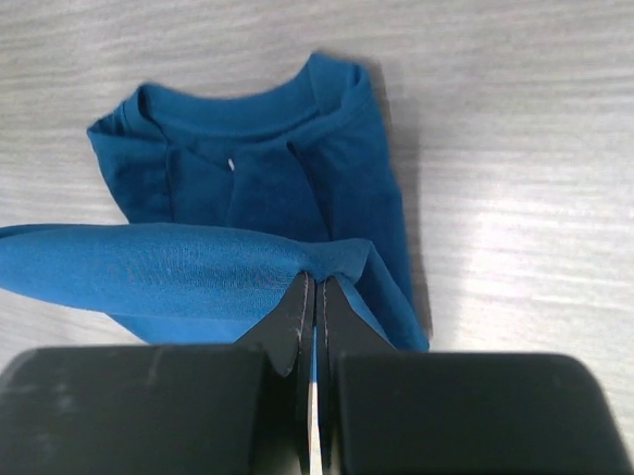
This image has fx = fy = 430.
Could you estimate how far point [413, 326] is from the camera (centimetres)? 25.6cm
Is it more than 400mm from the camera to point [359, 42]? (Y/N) N
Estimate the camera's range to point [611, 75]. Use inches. 7.1in
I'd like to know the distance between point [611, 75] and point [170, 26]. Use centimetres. 24.9cm
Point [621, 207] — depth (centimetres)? 20.1cm
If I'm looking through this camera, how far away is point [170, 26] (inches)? 10.6in
